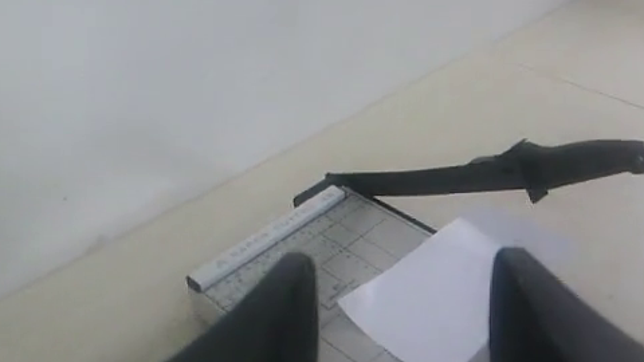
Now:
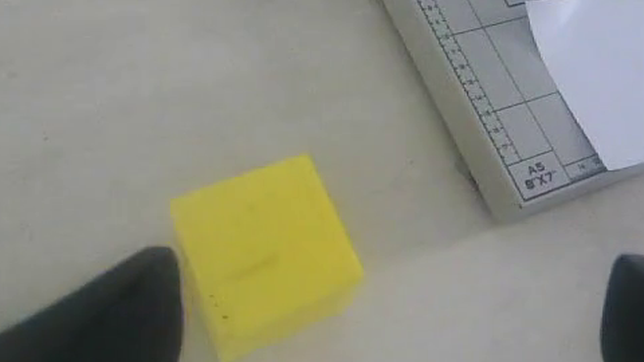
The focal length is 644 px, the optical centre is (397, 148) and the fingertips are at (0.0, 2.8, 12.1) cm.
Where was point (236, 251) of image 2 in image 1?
out of view
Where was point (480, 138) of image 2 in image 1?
out of view
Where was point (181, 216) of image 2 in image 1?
out of view
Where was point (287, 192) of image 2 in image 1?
out of view
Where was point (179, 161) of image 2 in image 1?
out of view
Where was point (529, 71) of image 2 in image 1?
[358, 346]
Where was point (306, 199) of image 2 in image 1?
out of view
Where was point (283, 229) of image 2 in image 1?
out of view
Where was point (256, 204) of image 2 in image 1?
out of view
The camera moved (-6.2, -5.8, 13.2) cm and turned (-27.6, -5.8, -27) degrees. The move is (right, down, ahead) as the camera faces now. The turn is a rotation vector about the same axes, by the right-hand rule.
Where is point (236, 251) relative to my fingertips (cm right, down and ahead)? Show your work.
In image 1: out of view, so can't triangulate
Estimated depth ≈ 25.6 cm
Right of the camera = (x − centre x) × depth ÷ focal length = (236 − 397) × 25.6 ÷ 644 = -6.4 cm
Down from the camera = (y − centre y) × depth ÷ focal length = (251 − 148) × 25.6 ÷ 644 = 4.1 cm
From the fingertips = (right, down, depth) − fingertips = (-6.4, 4.1, 25.6) − (0.0, 2.8, 12.1) = (-6.4, 1.3, 13.5) cm
Is that point where the fingertips would close? no
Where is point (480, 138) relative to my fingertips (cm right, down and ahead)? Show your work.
In image 1: out of view, so can't triangulate
Estimated depth ≈ 33.5 cm
Right of the camera = (x − centre x) × depth ÷ focal length = (480 − 397) × 33.5 ÷ 644 = 4.3 cm
Down from the camera = (y − centre y) × depth ÷ focal length = (138 − 148) × 33.5 ÷ 644 = -0.5 cm
From the fingertips = (right, down, depth) − fingertips = (4.3, -0.5, 33.5) − (0.0, 2.8, 12.1) = (4.3, -3.3, 21.4) cm
Is that point where the fingertips would close? no
